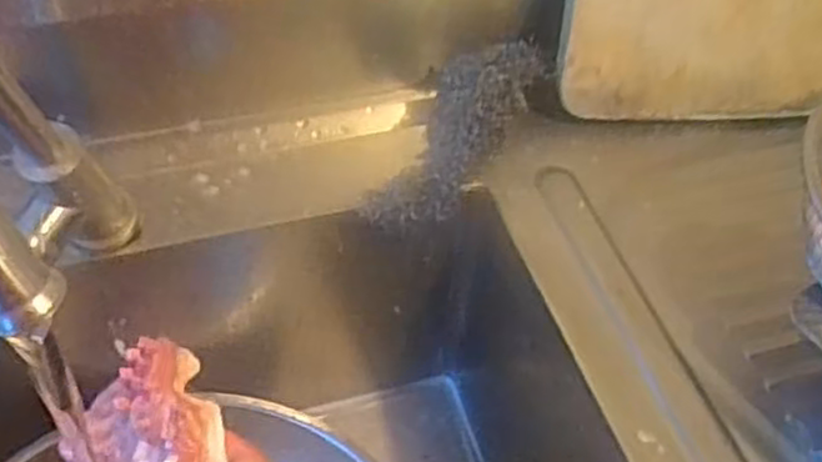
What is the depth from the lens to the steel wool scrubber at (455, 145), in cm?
54.0
